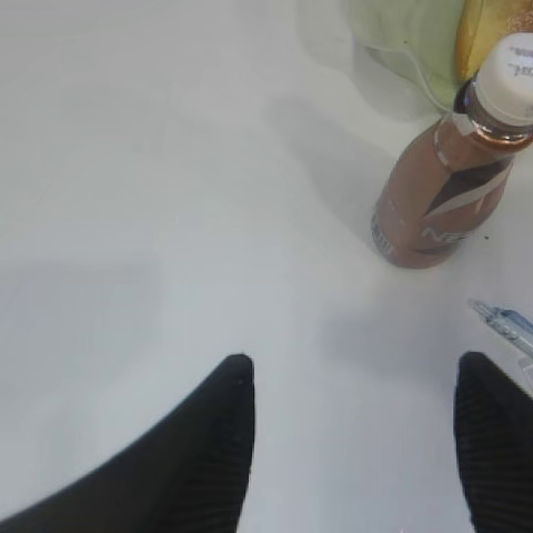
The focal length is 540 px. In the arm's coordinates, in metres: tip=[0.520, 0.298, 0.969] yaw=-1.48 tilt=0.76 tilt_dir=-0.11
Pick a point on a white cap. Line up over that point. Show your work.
White cap: pixel (524, 74)
Going straight down, the gripper lands at: (283, 434)
Gap right in the image: about 0.068 m
Gap up in the image: about 0.118 m
Image right, in the arm's axes = (cos(yaw), sin(yaw)) = (cos(-1.48), sin(-1.48)) = (0.091, -0.996)
Image up, in the arm's axes = (-sin(yaw), cos(yaw)) = (0.996, 0.091)
Move = gap right * image right + gap up * image up = 0.068 * (0.091, -0.996) + 0.118 * (0.996, 0.091) = (0.124, -0.057) m
Goal = tip + move = (0.520, 0.298) + (0.124, -0.057) = (0.644, 0.241) m
Length of the move = sqrt(0.124^2 + (-0.057)^2) = 0.136 m
Already lined up (within 0.02 m)? 0.136 >= 0.02, so no
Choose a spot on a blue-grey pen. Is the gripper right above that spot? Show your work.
Blue-grey pen: pixel (506, 322)
Going straight down, the gripper lands at: (283, 434)
Gap right in the image: about 0.132 m
Gap up in the image: about 0.066 m
Image right, in the arm's axes = (cos(yaw), sin(yaw)) = (cos(-1.48), sin(-1.48)) = (0.091, -0.996)
Image up, in the arm's axes = (-sin(yaw), cos(yaw)) = (0.996, 0.091)
Move = gap right * image right + gap up * image up = 0.132 * (0.091, -0.996) + 0.066 * (0.996, 0.091) = (0.078, -0.125) m
Goal = tip + move = (0.520, 0.298) + (0.078, -0.125) = (0.598, 0.173) m
Length of the move = sqrt(0.078^2 + (-0.125)^2) = 0.147 m
Lined up (within 0.02 m)? 0.147 >= 0.02, so no
